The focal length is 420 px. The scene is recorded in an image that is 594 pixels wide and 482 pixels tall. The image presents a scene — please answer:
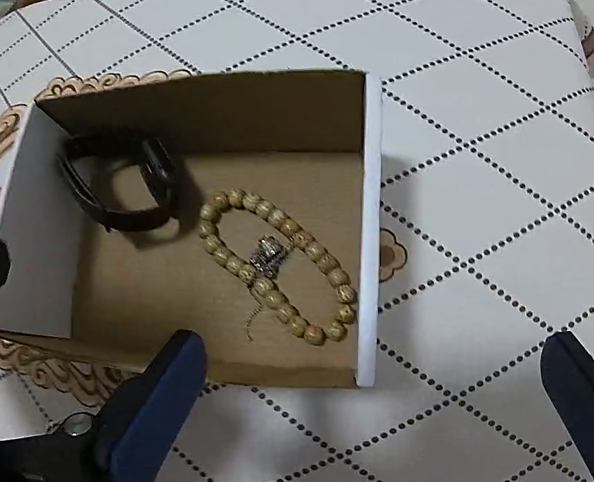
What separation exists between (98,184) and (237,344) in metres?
0.13

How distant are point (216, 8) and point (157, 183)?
0.497 ft

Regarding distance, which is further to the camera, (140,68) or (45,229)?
(140,68)

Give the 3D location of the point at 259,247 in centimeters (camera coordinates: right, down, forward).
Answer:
(-1.9, 0.3, 21.5)

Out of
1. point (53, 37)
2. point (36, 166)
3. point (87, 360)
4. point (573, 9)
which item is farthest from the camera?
point (53, 37)

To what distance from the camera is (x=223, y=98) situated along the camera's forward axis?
18.2 cm

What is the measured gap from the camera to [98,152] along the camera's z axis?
0.22 meters

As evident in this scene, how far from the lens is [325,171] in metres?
0.22

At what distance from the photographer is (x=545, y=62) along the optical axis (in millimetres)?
222

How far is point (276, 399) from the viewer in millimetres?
202

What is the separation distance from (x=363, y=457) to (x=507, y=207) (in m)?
0.15

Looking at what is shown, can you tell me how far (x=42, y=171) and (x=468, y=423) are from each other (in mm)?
256

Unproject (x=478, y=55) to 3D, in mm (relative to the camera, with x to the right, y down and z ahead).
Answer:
(111, -118, 230)

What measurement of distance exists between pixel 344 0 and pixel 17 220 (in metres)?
0.24

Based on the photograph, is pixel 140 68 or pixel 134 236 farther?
pixel 140 68

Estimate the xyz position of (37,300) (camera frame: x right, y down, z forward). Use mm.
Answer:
(-143, 34, 197)

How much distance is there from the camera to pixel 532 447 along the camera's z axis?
173 millimetres

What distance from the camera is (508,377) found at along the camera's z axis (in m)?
0.18

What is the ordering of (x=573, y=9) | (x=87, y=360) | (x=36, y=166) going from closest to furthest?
(x=36, y=166) → (x=87, y=360) → (x=573, y=9)

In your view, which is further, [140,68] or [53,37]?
[53,37]

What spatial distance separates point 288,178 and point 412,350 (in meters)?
0.11

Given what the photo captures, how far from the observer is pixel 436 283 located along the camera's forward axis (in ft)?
0.66

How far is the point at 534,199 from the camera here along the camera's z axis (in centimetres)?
20.3
